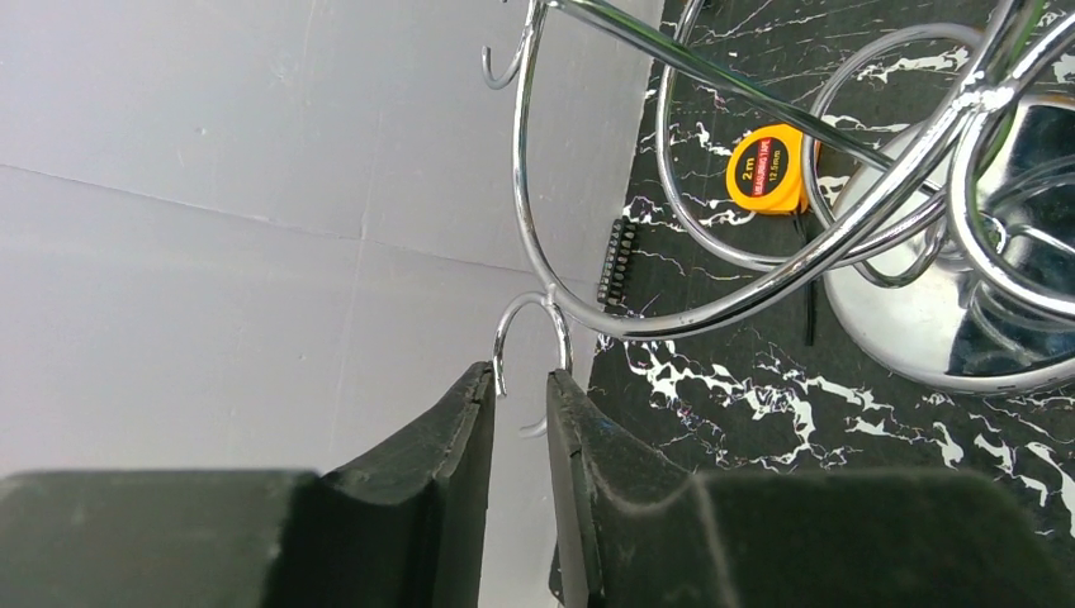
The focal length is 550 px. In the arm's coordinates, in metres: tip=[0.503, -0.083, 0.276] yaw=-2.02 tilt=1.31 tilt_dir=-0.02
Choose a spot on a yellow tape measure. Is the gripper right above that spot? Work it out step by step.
Yellow tape measure: at (763, 177)
Spot straight below the gripper: (928, 392)
Error right in the picture ≈ -0.070 m
Error up in the picture ≈ 0.141 m
Picture right, in the arm's axes = (cos(yaw), sin(yaw)) = (cos(-2.02), sin(-2.02)) = (-0.434, -0.901)
Picture up, in the arm's axes = (-sin(yaw), cos(yaw)) = (0.901, -0.434)
Move = error right · picture right + error up · picture up = -0.070 · (-0.434, -0.901) + 0.141 · (0.901, -0.434) = (0.157, 0.002) m
New position = tip + move = (0.503, -0.083) + (0.157, 0.002) = (0.660, -0.081) m
Distance to move = √(0.157² + 0.002²) = 0.157 m
Lined up (within 0.02 m)? 0.157 ≥ 0.02, so no
